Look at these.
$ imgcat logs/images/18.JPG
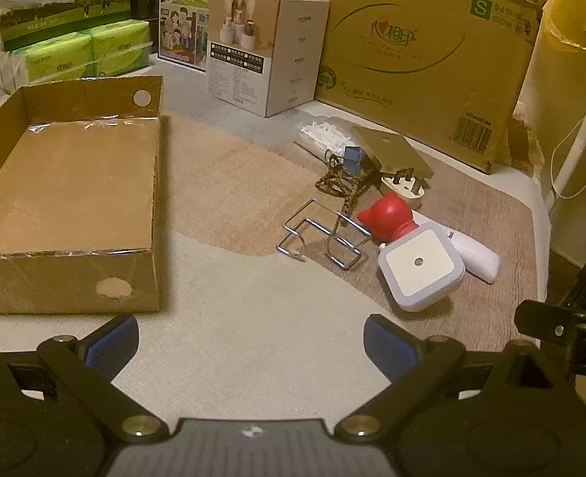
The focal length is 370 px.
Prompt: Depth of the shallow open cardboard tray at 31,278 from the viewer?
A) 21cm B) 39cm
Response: A)

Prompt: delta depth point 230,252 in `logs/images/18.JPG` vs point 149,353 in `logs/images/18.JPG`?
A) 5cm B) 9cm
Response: B)

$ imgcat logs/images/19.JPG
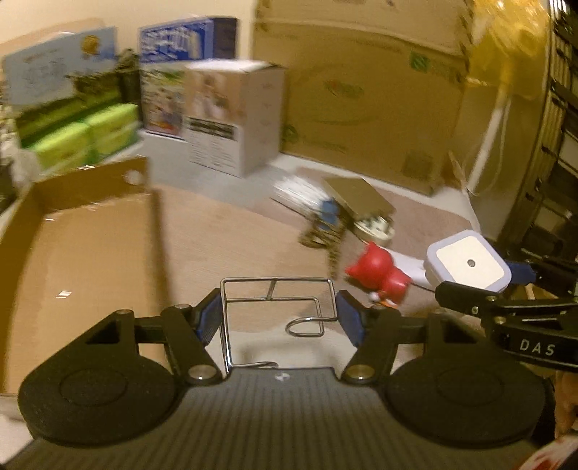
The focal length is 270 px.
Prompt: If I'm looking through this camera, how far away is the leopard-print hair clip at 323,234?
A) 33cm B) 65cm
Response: A)

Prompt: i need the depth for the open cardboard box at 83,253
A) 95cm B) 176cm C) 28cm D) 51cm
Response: C)

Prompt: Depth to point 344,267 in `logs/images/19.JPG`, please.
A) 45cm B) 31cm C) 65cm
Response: B)

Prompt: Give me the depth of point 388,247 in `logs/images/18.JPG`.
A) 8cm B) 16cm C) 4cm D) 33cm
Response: D)

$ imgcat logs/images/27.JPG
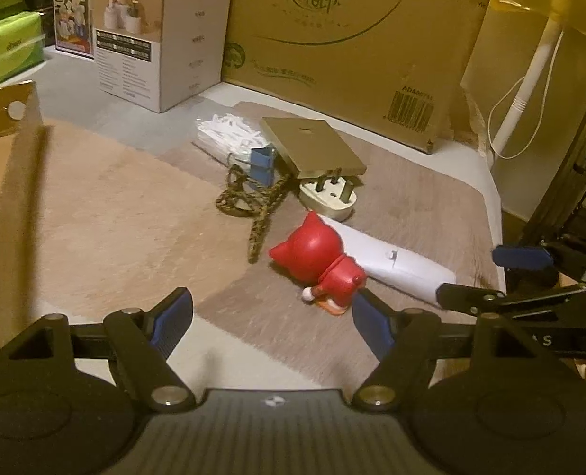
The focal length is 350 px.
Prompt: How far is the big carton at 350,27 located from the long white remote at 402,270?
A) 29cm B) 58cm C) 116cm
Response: A)

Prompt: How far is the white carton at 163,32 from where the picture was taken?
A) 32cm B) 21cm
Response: A)

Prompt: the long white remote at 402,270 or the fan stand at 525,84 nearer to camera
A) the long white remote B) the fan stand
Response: A)

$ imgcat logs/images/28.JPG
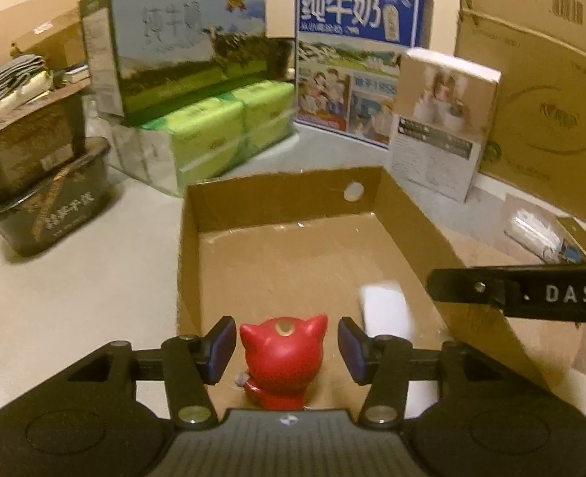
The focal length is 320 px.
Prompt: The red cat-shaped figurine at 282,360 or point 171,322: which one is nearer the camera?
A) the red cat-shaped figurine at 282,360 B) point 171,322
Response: A)

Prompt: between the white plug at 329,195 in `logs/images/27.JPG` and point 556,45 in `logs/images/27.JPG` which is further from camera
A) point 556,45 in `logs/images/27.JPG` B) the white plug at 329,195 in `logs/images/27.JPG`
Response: A)

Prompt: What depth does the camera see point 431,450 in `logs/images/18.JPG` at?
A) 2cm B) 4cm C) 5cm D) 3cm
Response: C)

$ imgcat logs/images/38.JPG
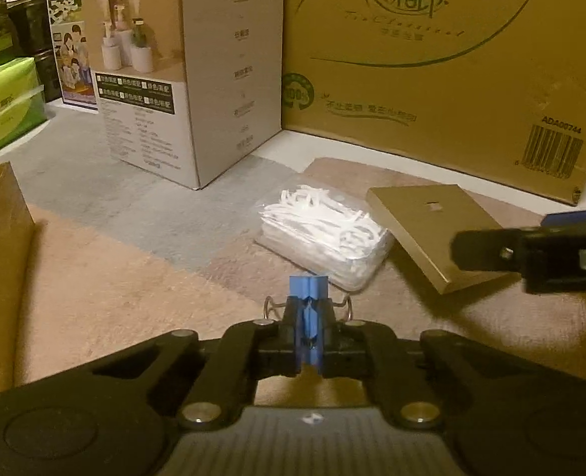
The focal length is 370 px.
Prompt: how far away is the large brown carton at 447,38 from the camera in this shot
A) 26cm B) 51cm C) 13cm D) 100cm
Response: A)

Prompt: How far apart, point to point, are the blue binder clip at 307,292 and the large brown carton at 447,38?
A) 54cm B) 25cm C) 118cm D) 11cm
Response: B)

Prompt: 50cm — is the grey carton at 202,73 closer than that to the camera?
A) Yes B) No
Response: A)

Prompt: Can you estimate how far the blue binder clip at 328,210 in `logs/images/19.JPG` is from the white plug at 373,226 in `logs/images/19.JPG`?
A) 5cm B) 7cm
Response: B)

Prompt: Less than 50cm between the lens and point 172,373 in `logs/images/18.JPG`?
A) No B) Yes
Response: B)

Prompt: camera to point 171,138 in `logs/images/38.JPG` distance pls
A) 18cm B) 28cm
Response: B)

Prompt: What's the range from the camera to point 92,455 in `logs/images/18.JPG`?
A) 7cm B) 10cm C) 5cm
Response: C)

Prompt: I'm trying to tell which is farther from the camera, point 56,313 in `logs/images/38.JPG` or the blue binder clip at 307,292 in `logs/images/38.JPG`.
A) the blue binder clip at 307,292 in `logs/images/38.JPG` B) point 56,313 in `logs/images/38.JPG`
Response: B)

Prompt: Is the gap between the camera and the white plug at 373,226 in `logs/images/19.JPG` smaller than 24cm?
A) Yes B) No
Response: B)

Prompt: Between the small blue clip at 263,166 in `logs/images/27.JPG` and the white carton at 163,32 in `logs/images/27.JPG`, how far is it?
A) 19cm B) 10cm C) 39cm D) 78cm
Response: A)

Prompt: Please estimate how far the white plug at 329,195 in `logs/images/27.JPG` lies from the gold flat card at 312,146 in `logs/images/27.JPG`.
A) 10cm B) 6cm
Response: B)

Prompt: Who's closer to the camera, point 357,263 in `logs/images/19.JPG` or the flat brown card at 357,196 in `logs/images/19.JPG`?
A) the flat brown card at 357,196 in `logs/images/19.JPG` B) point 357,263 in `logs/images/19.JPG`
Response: B)

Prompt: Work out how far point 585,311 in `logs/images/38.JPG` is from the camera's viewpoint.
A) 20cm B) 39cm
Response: A)

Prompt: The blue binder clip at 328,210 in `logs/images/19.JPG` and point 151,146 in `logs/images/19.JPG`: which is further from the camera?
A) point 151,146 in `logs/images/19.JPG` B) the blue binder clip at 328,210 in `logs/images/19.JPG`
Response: A)

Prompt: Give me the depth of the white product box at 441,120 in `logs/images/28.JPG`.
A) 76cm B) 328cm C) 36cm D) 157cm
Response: C)

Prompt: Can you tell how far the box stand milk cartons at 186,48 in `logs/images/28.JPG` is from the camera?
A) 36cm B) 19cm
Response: A)

